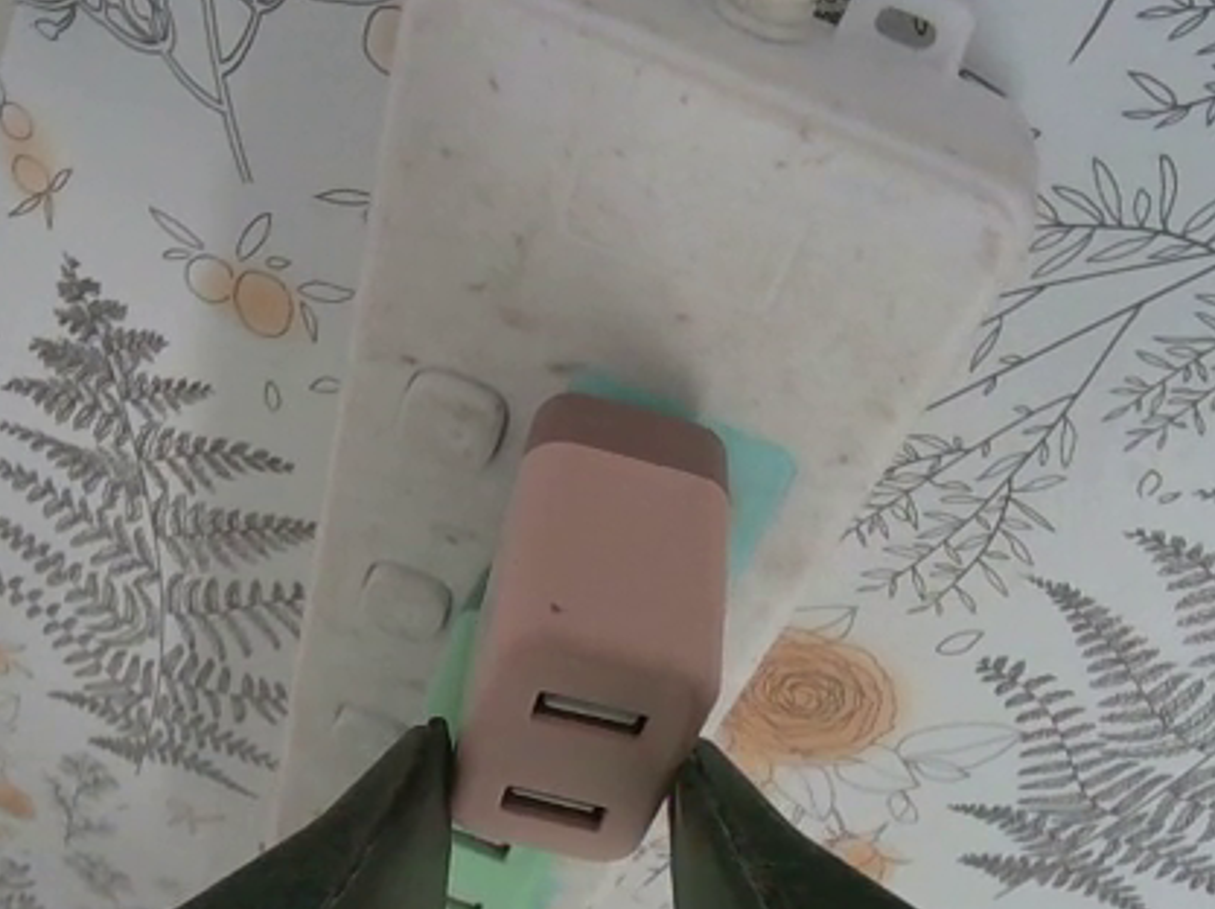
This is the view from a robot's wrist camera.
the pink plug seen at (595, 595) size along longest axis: 59 millimeters
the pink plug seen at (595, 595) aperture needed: 28 millimeters
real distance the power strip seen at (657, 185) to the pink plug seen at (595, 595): 50 millimeters
